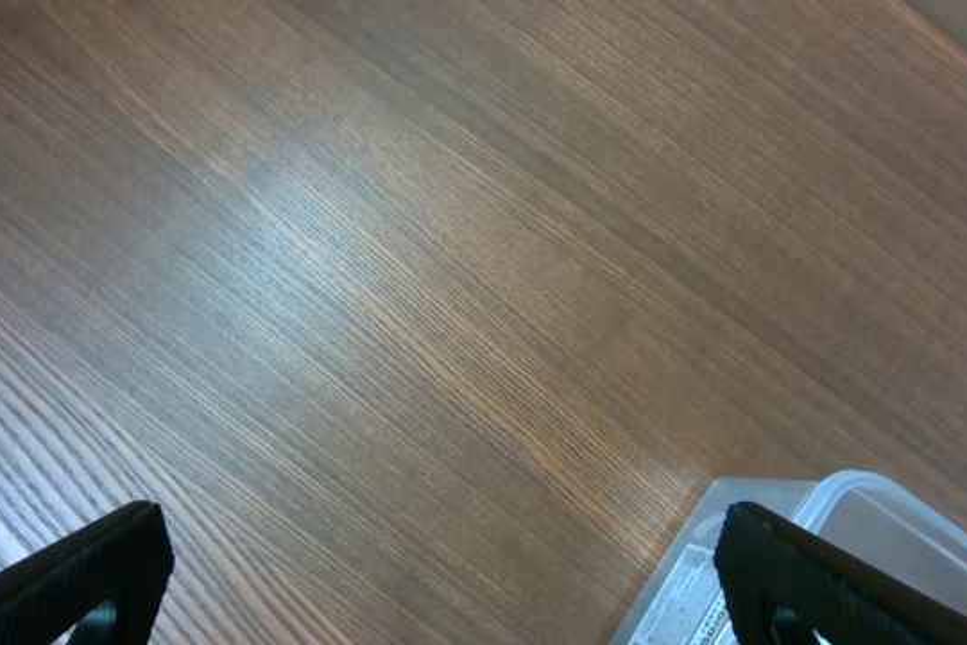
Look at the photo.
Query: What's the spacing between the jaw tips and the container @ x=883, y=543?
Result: 33.2 cm
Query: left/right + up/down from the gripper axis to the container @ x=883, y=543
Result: 23.6 cm right, then 17.2 cm down
